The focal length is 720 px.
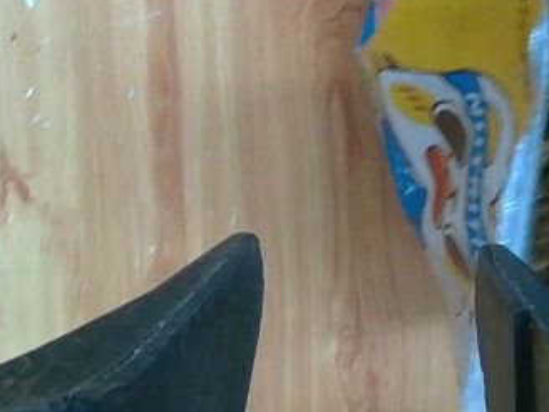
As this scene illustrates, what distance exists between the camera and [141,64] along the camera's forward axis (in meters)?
0.325

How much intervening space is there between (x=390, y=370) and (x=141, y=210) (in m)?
0.166

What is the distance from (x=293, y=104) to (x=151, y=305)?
26.0 cm

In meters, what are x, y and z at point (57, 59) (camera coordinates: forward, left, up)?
(0.309, 0.087, 0.061)

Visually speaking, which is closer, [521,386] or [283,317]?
[521,386]

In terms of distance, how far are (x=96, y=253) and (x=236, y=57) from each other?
0.359ft

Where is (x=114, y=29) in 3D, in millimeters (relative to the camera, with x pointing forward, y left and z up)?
(319, 67, 76)

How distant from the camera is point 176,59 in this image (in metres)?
0.333

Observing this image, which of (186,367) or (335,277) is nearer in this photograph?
(186,367)

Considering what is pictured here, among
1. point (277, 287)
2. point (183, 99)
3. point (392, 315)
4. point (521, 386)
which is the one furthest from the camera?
point (392, 315)

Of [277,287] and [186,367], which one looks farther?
[277,287]

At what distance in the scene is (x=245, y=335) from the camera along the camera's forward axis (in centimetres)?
13.7

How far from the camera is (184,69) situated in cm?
33.4

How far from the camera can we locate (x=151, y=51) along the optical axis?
12.87 inches

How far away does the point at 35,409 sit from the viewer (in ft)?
0.227

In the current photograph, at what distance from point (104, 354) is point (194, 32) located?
262 mm

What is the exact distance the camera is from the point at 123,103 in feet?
1.057

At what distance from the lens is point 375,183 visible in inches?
15.27

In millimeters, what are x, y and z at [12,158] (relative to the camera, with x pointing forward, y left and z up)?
(303, 101, 19)

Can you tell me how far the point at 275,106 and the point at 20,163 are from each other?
117 mm

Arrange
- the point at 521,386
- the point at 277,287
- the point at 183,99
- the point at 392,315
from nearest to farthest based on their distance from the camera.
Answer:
the point at 521,386
the point at 183,99
the point at 277,287
the point at 392,315

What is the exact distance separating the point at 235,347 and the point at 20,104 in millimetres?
209

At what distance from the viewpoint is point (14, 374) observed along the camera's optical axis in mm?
91
